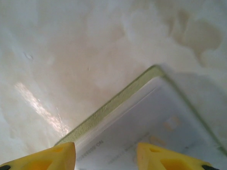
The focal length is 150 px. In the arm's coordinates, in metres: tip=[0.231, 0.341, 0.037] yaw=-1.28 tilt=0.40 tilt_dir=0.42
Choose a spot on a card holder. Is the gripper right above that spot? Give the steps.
Card holder: at (109, 107)
Where the gripper would land: (108, 139)
Gap right in the image ≈ 0.002 m
Gap up in the image ≈ 0.023 m
Image right, in the arm's axes = (cos(yaw), sin(yaw)) = (cos(-1.28), sin(-1.28)) = (0.287, -0.958)
Image up, in the arm's axes = (-sin(yaw), cos(yaw)) = (0.958, 0.287)
Move = gap right × image right + gap up × image up = 0.002 × (0.287, -0.958) + 0.023 × (0.958, 0.287) = (0.023, 0.005) m
Goal = tip + move = (0.231, 0.341) + (0.023, 0.005) = (0.254, 0.346) m
Length of the move = √(0.023² + 0.005²) = 0.024 m
Lined up (within 0.02 m)? 0.024 ≥ 0.02, so no
